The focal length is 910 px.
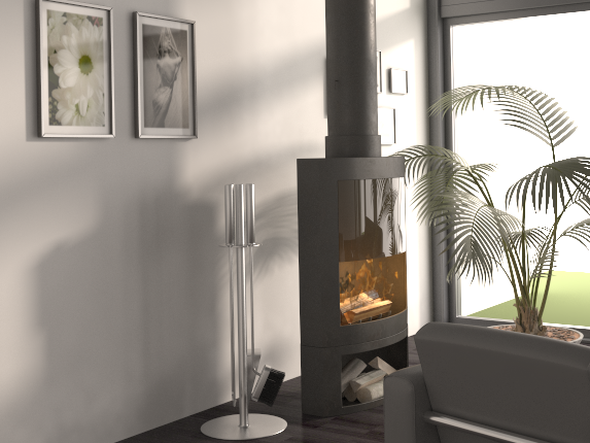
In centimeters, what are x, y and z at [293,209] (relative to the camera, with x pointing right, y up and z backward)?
(0, 7, -519)

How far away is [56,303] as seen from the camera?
12.7ft

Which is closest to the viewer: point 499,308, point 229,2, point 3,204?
point 3,204

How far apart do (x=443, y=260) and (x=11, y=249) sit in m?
3.55

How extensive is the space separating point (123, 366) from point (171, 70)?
54.5 inches

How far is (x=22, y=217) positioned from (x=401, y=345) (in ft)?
7.47

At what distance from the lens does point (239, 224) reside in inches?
167

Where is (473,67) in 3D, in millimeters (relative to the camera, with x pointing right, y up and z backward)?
(1402, 1210, -7062)

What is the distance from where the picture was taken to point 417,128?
20.8 ft

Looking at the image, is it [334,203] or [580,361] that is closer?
[580,361]

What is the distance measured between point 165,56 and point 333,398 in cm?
182

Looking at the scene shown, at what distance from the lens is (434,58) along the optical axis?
6.42 metres

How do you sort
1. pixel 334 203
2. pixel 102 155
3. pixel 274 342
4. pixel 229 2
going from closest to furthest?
pixel 102 155, pixel 334 203, pixel 229 2, pixel 274 342

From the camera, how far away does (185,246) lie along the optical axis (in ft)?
14.7

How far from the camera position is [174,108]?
4.37 m

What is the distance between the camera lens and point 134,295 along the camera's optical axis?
4.23 m

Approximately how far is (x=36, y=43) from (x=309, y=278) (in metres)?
1.66

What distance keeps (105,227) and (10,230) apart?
1.60 ft

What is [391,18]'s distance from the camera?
6032mm

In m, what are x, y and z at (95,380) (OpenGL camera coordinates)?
(-0.86, -0.68, -4.06)

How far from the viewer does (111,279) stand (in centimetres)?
412

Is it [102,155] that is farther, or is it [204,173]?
[204,173]
